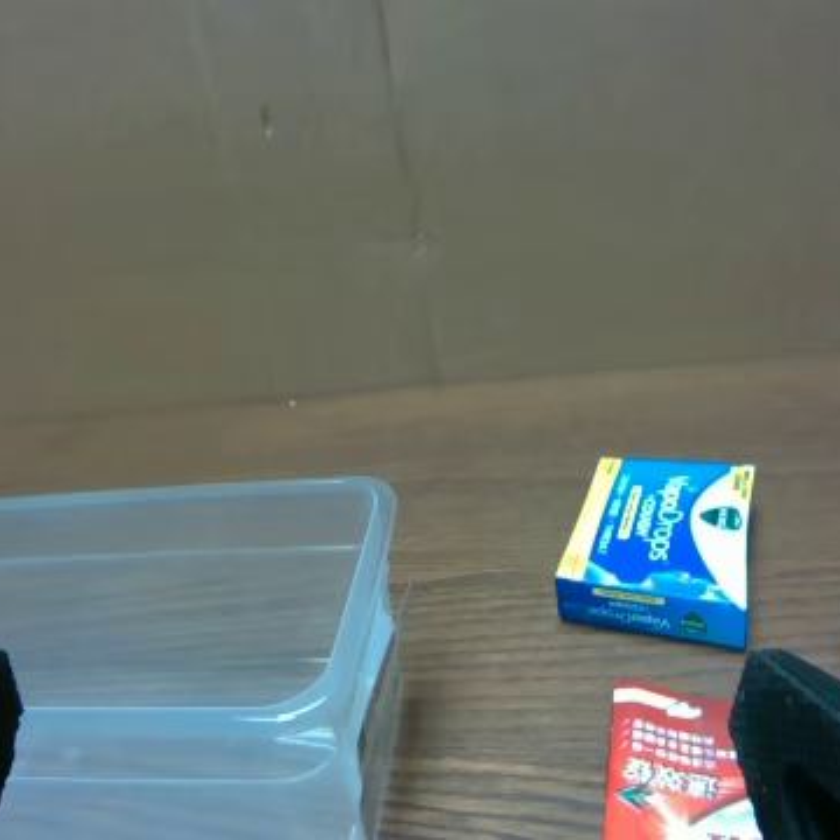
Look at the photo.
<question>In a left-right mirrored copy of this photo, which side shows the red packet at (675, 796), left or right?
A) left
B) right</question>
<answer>A</answer>
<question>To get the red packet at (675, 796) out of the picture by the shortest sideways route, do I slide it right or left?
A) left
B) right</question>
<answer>B</answer>
